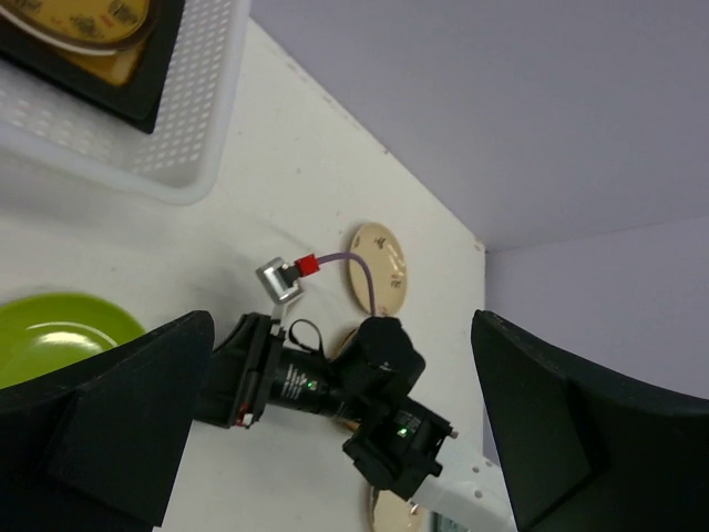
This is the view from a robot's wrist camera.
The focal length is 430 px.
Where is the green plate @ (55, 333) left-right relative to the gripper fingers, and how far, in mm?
226 mm left
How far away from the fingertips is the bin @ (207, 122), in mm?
282 mm
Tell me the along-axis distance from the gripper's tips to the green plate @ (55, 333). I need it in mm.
90 mm
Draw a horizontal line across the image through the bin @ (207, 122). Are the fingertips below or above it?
below
